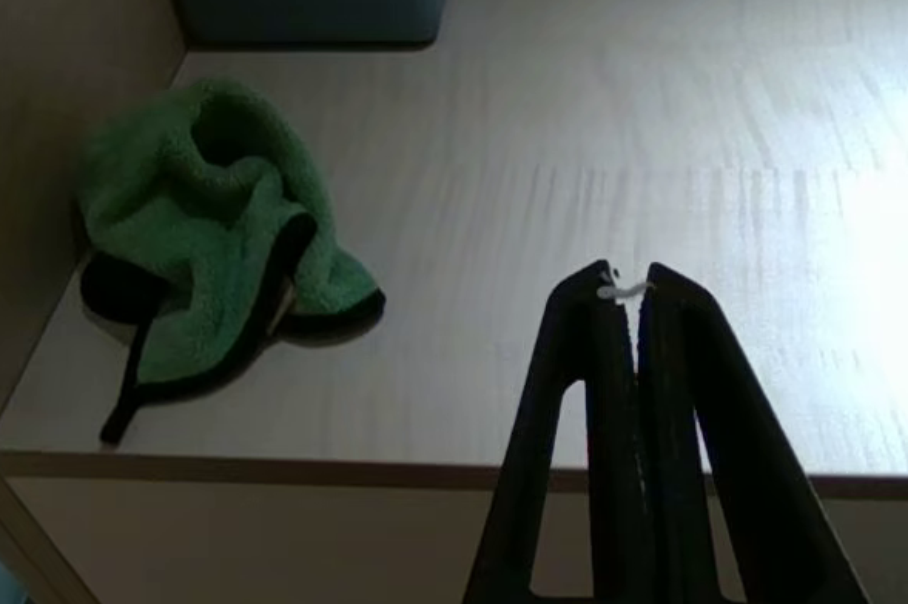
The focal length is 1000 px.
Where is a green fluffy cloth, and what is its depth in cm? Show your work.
Pixel: (222, 271)
Endpoints: (125, 116), (243, 368)
Size in pixels = sqrt((243 - 125)^2 + (368 - 116)^2) = 278 px
True size ≈ 13.1 cm
Depth = focal length * true size / size in pixels = 1000 * 13.1 / 278 = 47.1 cm
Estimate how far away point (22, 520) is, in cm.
47.1
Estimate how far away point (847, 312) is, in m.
0.480
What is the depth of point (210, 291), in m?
0.443
